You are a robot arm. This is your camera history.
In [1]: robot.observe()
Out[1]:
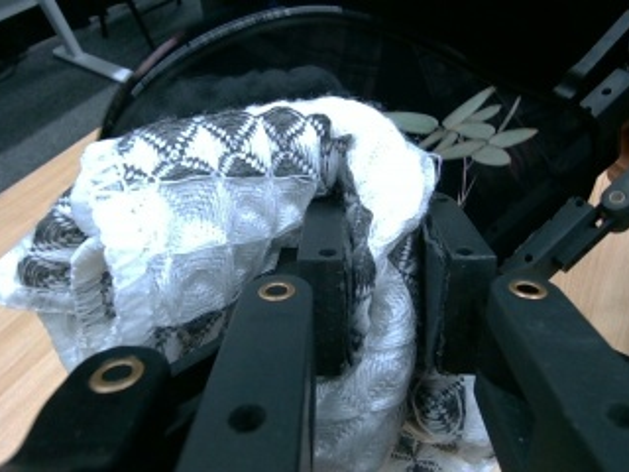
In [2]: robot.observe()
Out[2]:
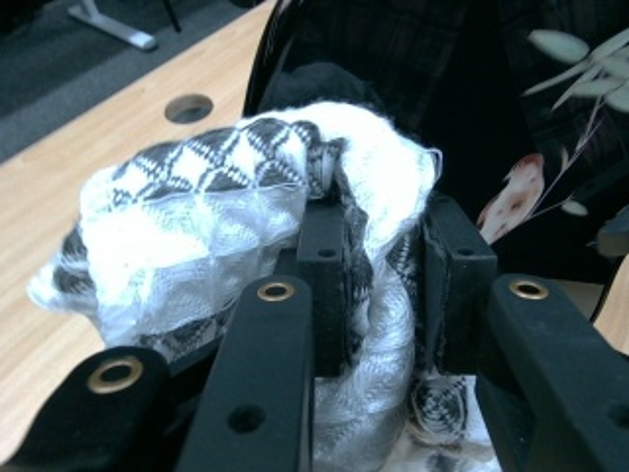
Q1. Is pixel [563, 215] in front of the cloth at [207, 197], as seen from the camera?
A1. no

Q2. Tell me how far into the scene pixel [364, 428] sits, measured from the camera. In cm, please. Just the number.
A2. 8.7

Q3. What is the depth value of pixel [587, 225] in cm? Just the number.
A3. 15.2

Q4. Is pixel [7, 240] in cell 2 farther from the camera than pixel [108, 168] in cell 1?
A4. yes

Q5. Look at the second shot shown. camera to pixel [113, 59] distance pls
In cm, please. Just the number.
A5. 169.0

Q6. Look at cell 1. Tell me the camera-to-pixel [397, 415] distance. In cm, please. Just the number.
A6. 9.0

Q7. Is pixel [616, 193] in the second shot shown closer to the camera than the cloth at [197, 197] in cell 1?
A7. no

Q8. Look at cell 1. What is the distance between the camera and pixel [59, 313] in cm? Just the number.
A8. 10.4

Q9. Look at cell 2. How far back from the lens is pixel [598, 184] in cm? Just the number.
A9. 14.0

